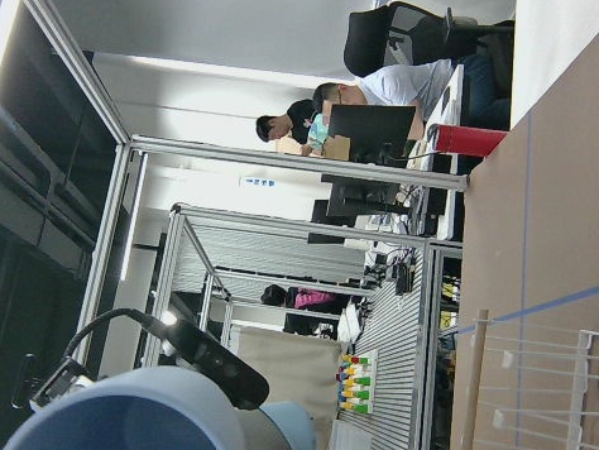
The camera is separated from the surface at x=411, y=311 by 85.8 inches.
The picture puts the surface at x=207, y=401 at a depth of 8.7 inches.
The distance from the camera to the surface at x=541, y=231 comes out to 41.2 inches.
